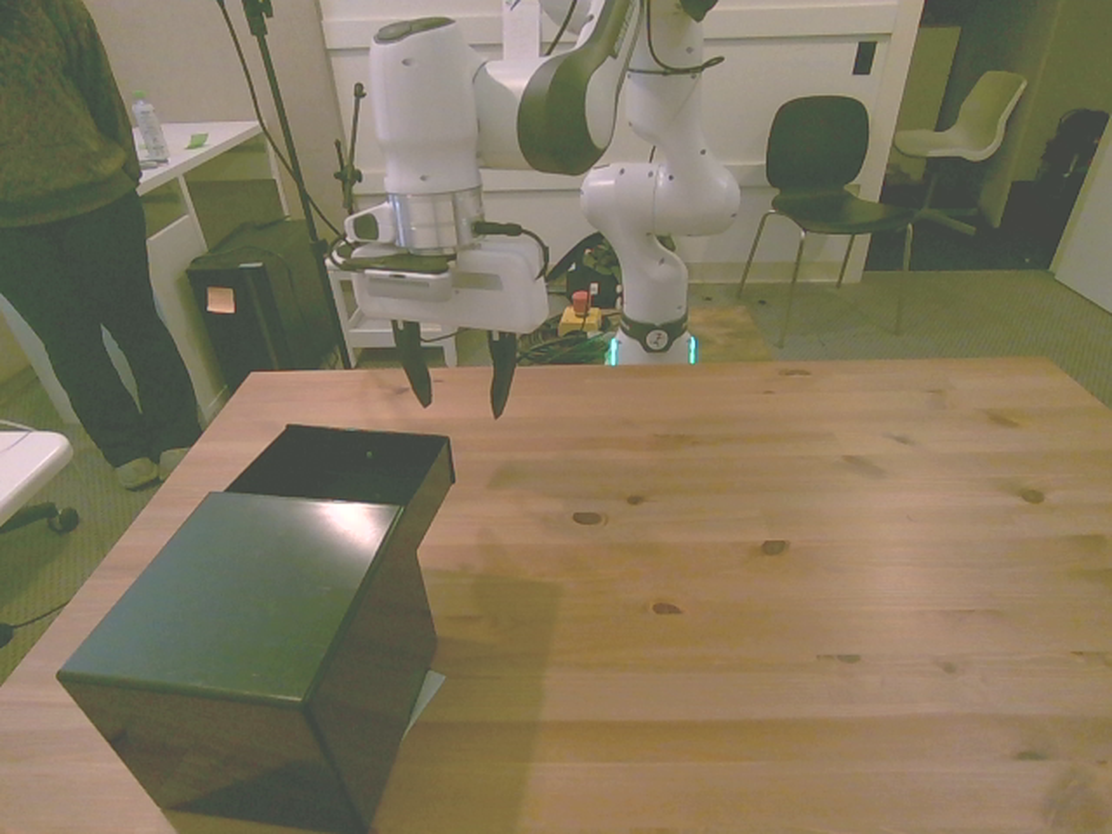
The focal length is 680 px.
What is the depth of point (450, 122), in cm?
54.9
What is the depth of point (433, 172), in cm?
56.2
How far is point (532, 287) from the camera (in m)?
0.592
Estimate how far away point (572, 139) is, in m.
0.572
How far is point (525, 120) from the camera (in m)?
0.574
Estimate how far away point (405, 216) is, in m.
0.579
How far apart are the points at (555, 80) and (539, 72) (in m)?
0.023
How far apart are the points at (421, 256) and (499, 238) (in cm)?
7.4
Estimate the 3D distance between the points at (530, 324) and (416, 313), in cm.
12.1
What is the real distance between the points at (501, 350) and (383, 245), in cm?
14.3
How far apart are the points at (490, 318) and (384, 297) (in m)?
0.116
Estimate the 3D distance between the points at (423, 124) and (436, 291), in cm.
14.6
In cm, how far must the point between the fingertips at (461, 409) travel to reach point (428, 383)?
4.6
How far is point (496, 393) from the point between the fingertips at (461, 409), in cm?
5.9
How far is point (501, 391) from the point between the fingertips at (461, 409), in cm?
6.1
